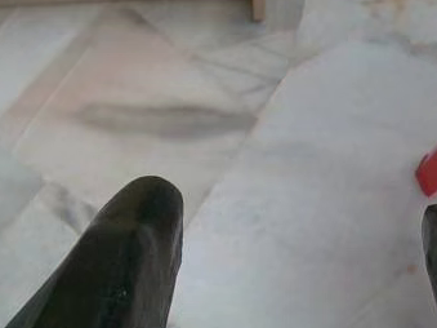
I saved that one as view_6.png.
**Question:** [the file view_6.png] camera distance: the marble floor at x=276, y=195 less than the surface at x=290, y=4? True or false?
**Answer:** true

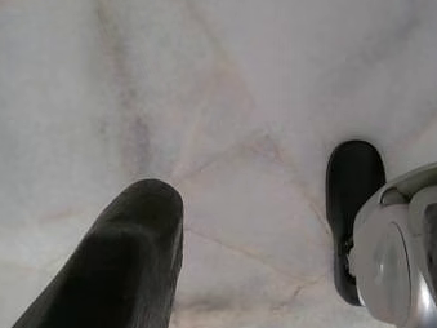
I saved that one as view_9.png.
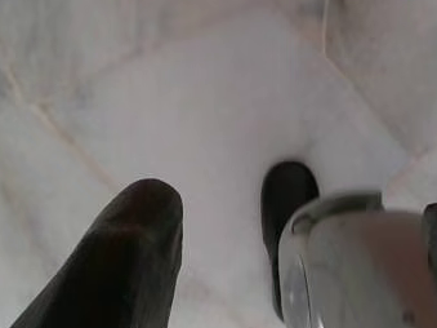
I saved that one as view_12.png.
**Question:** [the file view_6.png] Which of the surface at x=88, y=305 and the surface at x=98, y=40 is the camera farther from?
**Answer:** The surface at x=98, y=40, it's more distant.

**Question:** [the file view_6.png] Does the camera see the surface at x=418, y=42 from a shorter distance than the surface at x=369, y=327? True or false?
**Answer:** false

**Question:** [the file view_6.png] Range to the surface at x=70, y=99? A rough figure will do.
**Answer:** 776 millimeters.

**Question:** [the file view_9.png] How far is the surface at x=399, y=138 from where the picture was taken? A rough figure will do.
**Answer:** 608 millimeters, roughly.

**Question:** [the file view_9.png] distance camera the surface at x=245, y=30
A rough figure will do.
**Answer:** Maybe 625 millimeters.

